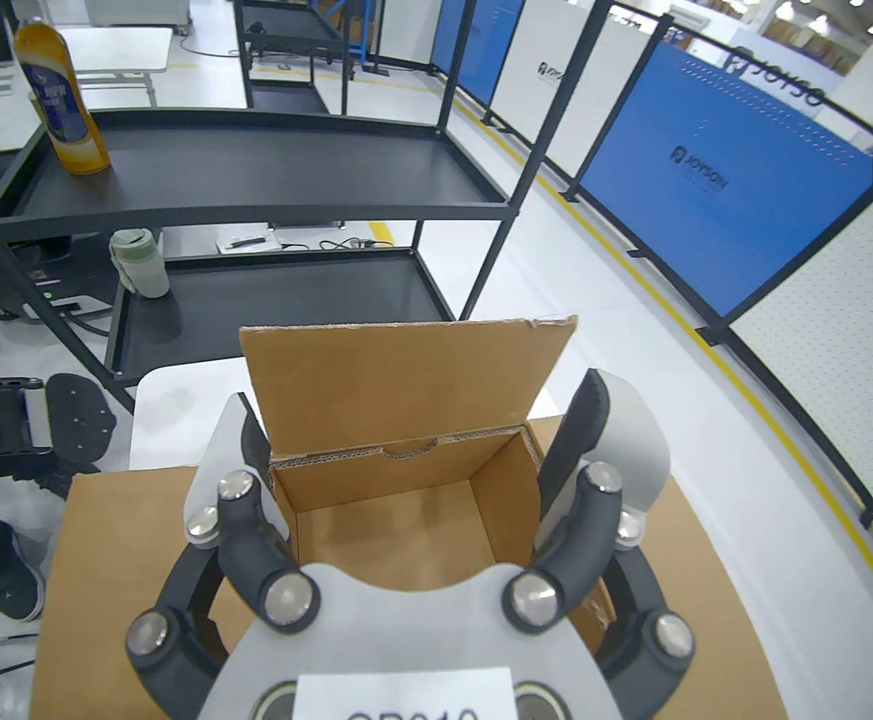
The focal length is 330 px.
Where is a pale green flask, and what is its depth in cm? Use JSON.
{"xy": [140, 262], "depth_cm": 65.8}
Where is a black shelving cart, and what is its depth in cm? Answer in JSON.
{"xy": [273, 157], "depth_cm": 52.7}
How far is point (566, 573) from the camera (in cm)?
6.1
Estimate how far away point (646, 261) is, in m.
2.23
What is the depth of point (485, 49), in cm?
291.8
